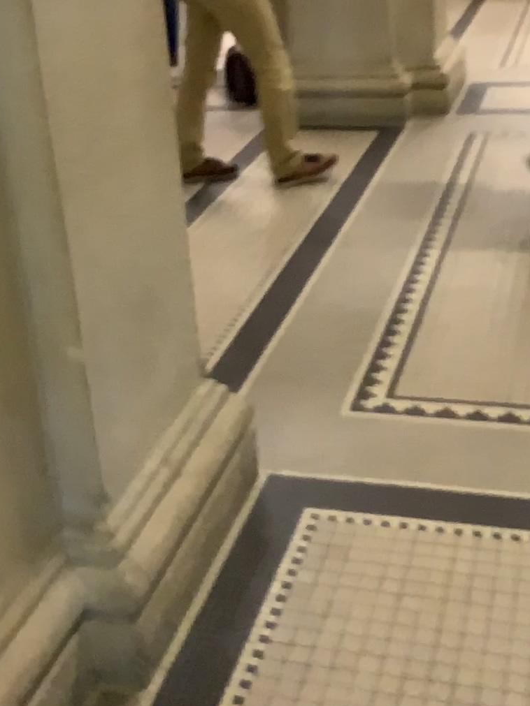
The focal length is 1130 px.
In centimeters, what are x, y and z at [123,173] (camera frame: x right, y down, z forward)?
(-26, -33, 208)

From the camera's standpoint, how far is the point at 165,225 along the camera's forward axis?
2288 mm

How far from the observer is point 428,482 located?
265 centimetres

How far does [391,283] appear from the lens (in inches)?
146

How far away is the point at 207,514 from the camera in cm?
241

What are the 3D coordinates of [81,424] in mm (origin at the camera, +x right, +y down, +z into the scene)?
(-325, 126, 2036)

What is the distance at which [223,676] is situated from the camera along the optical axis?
83.6 inches

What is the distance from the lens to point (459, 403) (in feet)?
9.71

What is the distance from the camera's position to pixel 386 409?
117 inches

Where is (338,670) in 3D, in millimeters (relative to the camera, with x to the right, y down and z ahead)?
(135, 576, 2109)

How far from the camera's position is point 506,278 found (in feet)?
12.1

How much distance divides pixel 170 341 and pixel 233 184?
2495 mm

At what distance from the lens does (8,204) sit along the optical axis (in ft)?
6.05
